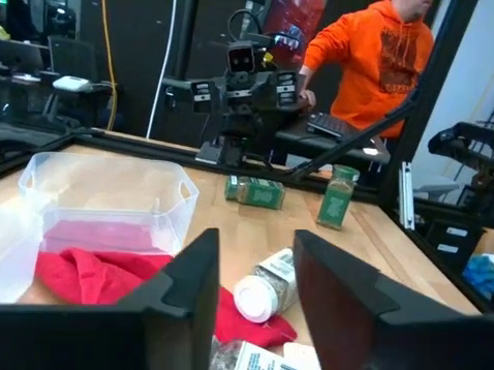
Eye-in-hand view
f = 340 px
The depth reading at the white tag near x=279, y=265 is 0.37 metres.
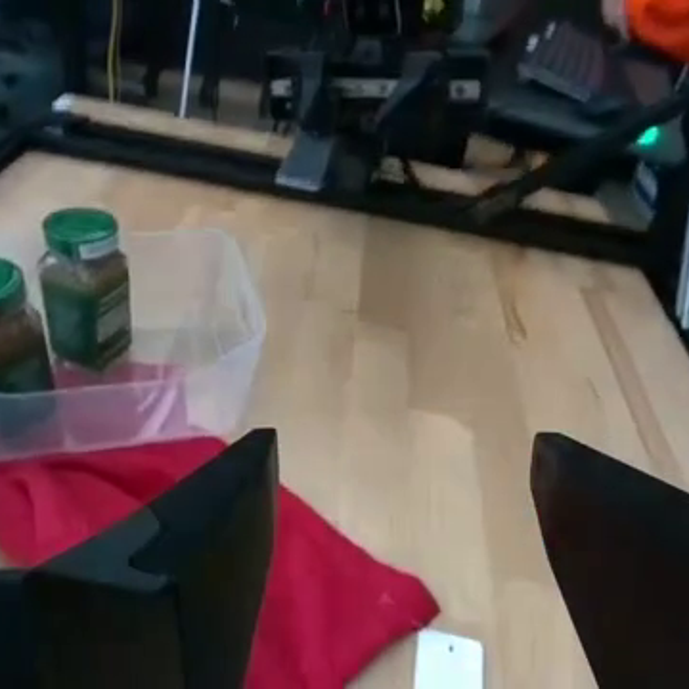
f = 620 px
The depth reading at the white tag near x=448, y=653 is 0.33 metres.
